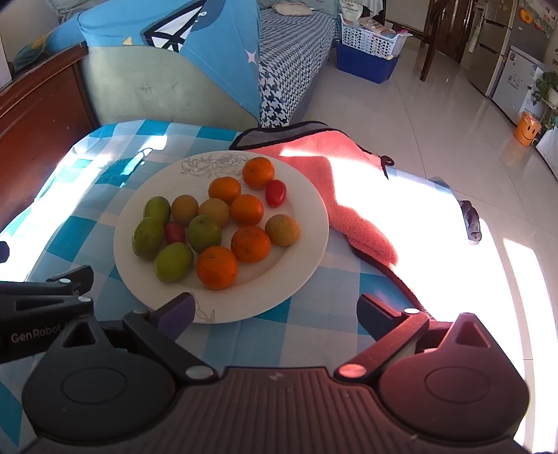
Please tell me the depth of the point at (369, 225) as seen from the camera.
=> roughly 0.216 meters
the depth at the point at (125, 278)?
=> roughly 0.189 meters
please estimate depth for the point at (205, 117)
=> roughly 0.350 meters
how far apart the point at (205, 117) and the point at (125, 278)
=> roughly 0.266 meters
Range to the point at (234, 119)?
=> roughly 0.351 meters
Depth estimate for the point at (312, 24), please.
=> roughly 0.880 meters
